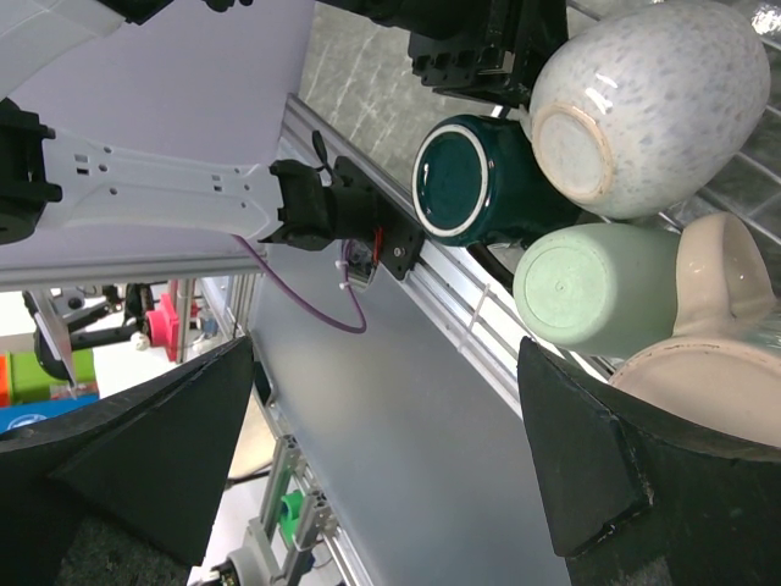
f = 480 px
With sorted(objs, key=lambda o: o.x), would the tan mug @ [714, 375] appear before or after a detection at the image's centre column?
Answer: after
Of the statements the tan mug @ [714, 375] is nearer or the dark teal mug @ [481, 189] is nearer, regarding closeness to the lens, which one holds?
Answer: the tan mug is nearer
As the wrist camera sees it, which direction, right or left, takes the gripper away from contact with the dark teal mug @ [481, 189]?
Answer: left
